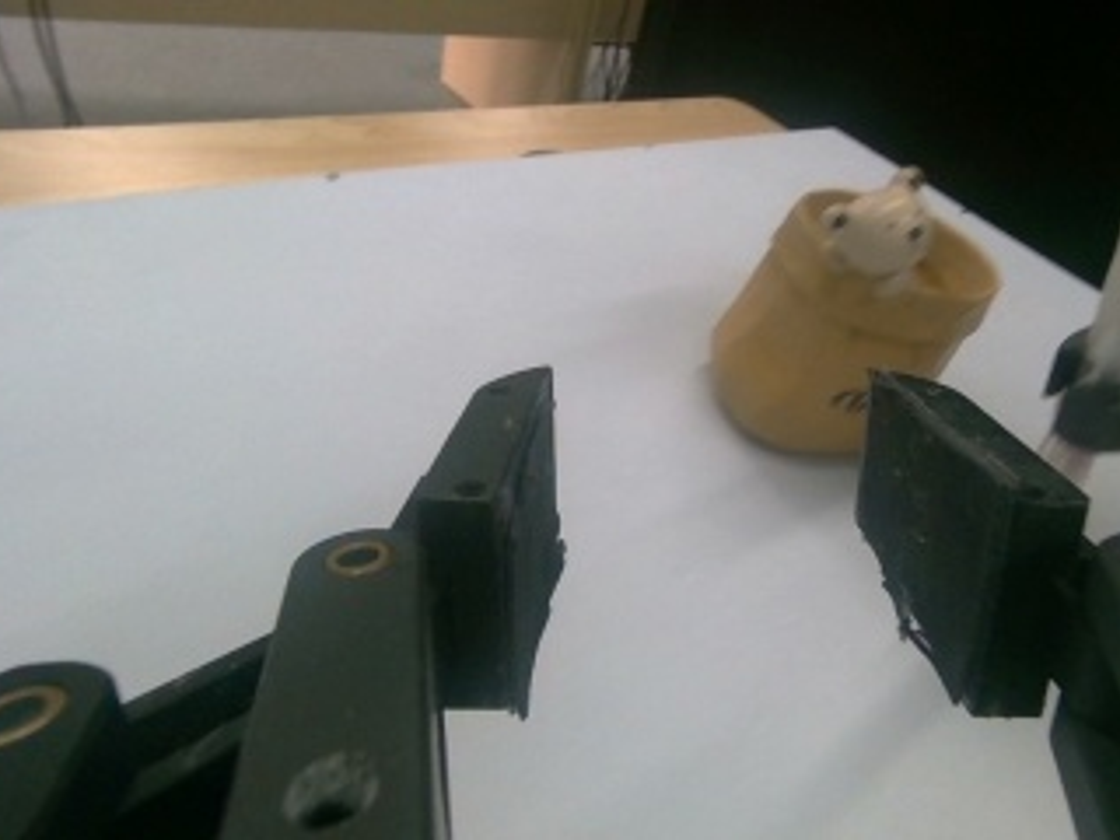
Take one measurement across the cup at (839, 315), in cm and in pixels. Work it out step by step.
Real span ≈ 9.9 cm
Endpoints: (732, 424), (937, 218)
Span in pixels = √((937 - 732)² + (424 - 218)²) = 291 px
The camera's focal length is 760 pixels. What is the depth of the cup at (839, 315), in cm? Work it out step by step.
Distance from the camera = focal length · real span / span in pixels = 760 · 9.9 / 291 = 25.9 cm
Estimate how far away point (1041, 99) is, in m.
0.739
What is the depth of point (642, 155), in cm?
46.7
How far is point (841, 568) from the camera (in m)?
0.251
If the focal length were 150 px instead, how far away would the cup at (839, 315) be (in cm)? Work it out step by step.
Distance from the camera = focal length · real span / span in pixels = 150 · 9.9 / 291 = 5.1 cm
